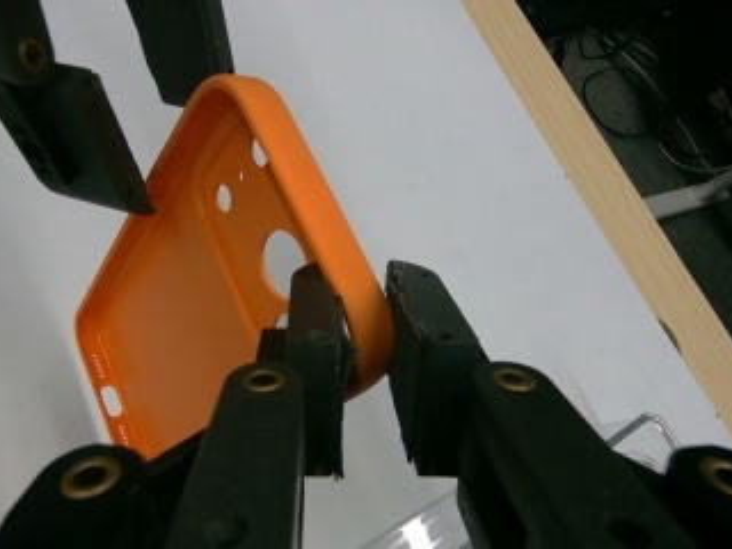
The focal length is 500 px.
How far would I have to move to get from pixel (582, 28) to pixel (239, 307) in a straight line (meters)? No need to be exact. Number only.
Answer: 1.86
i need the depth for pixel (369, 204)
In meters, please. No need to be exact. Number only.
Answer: 0.33
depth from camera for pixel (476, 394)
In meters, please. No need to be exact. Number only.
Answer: 0.07
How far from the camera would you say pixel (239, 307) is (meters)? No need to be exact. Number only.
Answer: 0.12
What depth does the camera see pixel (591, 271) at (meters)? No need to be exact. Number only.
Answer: 0.38
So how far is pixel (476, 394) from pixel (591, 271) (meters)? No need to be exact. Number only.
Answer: 0.34
